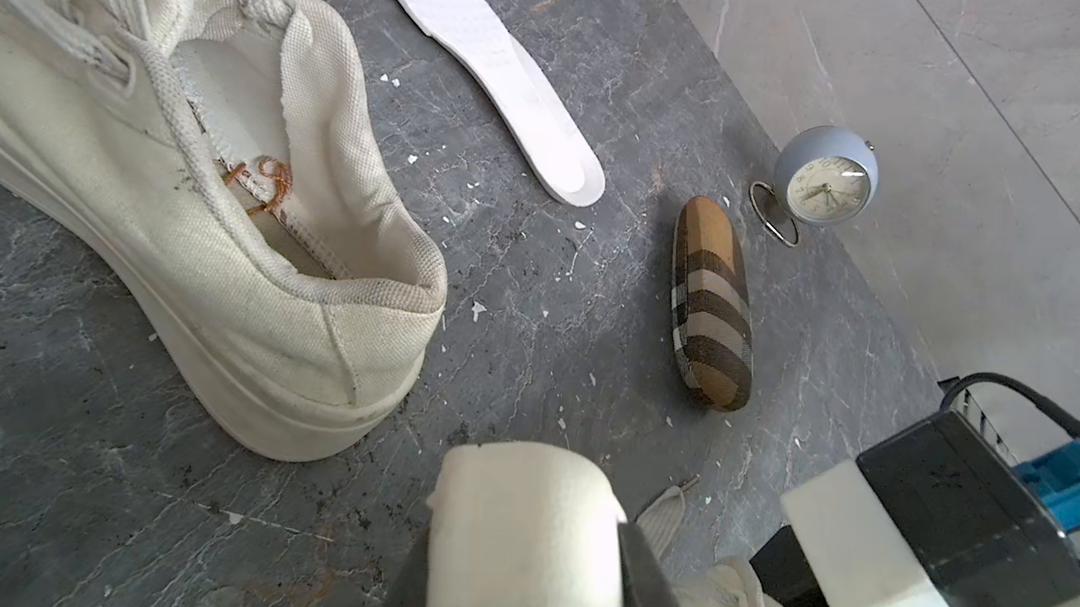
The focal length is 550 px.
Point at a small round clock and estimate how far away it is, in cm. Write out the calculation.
Position in the image: (824, 180)
Endpoints: (793, 138), (836, 224)
Size in pixels = sqrt((836 - 793)**2 + (224 - 138)**2) = 96 px
Real size ~ 8.8 cm
Depth = focal length * real size / size in pixels = 550 * 8.8 / 96 = 50.4 cm
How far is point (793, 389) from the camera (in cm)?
44.5
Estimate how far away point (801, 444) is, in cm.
41.9
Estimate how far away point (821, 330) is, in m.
0.520
